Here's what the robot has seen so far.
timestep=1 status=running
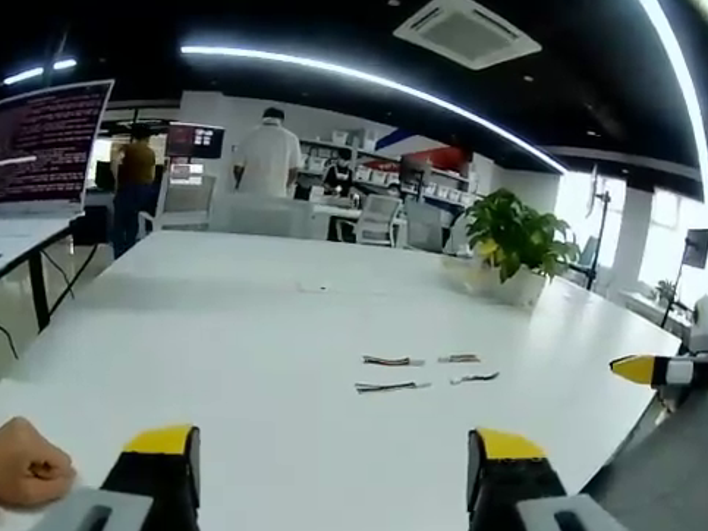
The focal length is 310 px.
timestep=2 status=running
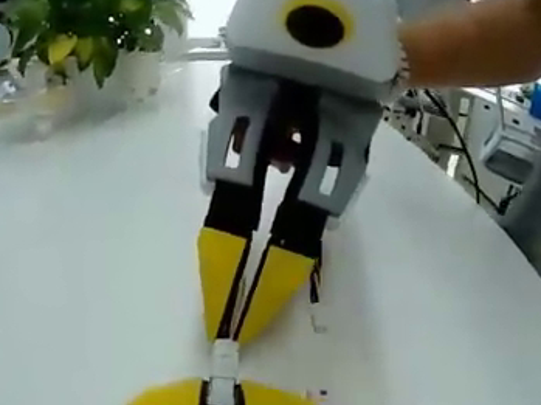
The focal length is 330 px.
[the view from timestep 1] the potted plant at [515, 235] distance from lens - 0.80 meters
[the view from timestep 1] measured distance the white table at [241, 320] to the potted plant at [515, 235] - 0.74 meters
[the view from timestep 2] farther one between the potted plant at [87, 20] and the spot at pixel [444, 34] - The potted plant at [87, 20]
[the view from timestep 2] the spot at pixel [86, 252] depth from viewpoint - 0.20 meters
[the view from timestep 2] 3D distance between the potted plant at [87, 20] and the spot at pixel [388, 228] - 0.55 meters
